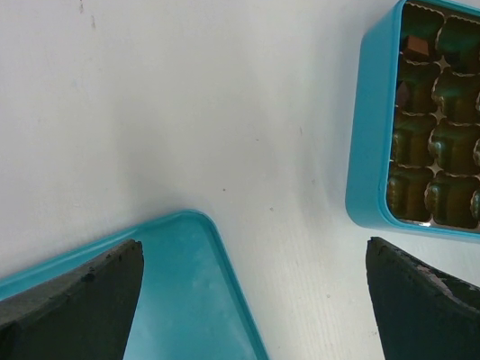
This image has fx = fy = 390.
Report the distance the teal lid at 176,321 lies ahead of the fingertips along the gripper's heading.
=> Something like 3.4 centimetres.
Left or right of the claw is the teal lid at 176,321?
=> Looks like left.
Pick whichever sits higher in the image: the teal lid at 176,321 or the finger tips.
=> In the image, the finger tips appear higher than the teal lid at 176,321.
